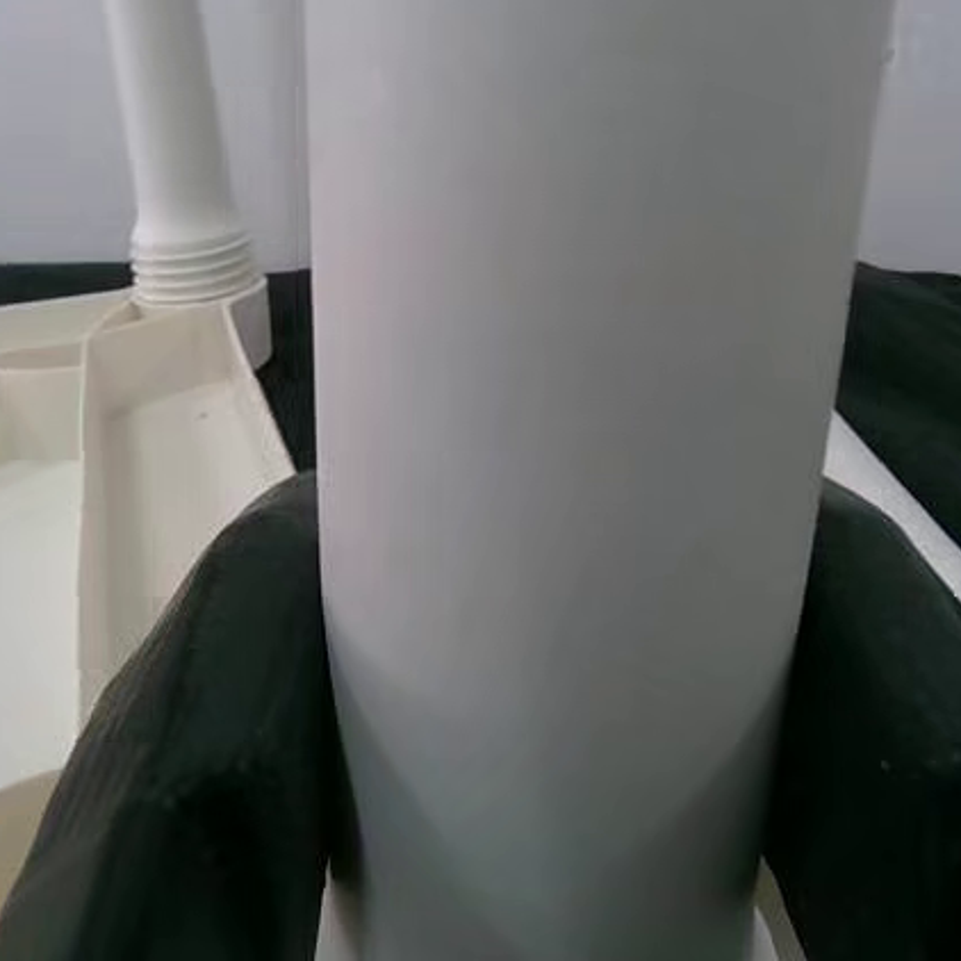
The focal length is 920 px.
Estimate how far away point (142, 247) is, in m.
0.47
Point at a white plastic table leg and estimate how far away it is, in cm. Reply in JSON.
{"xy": [593, 83], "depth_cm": 5.2}
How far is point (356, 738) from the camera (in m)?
0.07
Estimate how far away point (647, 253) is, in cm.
5.4
